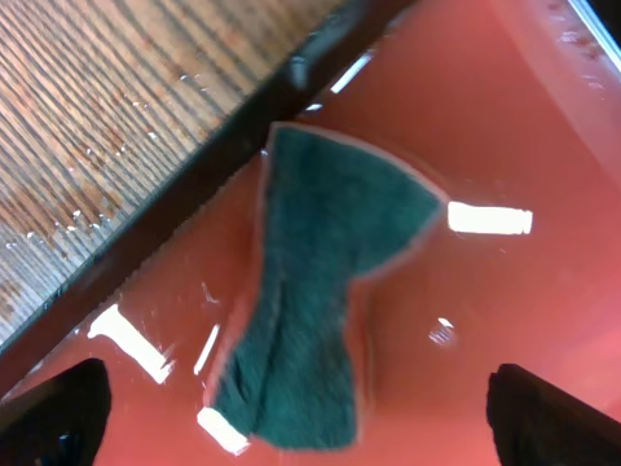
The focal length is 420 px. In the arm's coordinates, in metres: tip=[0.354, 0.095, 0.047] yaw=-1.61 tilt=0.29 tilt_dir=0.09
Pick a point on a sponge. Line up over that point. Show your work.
Sponge: at (348, 209)
Going straight down, the gripper lands at: (300, 339)
Error right in the picture ≈ 0.013 m
Error up in the picture ≈ 0.038 m
Picture right, in the arm's axes = (cos(yaw), sin(yaw)) = (cos(-1.61), sin(-1.61)) = (-0.039, -0.999)
Picture up, in the arm's axes = (-sin(yaw), cos(yaw)) = (0.999, -0.039)
Move = error right * picture right + error up * picture up = 0.013 * (-0.039, -0.999) + 0.038 * (0.999, -0.039) = (0.037, -0.014) m
Goal = tip + move = (0.354, 0.095) + (0.037, -0.014) = (0.391, 0.081) m
Length of the move = sqrt(0.037^2 + (-0.014)^2) = 0.040 m
Lined up already (within 0.02 m)? 0.040 >= 0.02, so no
